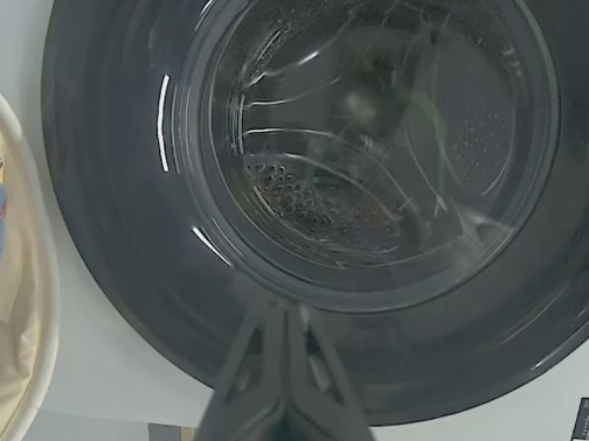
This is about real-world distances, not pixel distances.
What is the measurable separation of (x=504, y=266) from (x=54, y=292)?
0.406 m

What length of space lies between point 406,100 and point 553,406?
0.313 metres

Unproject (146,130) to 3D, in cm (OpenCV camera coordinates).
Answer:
(-12.1, -7.3, 47.8)

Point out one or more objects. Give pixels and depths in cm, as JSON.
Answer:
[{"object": "perforated steel drum", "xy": [373, 130], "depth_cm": 49.8}]

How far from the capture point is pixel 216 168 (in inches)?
20.31

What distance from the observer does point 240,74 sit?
497mm

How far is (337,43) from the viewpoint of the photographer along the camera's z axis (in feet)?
1.596

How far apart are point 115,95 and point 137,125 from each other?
29mm

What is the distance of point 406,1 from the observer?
0.464 metres

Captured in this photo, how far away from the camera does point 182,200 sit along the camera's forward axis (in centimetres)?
50.2

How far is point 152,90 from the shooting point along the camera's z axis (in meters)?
0.473

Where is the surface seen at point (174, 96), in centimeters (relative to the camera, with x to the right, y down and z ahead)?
(-9.9, -10.2, 48.3)

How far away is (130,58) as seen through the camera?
458mm

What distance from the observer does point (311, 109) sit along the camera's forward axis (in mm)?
506

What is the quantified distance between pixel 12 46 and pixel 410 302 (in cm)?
40.3
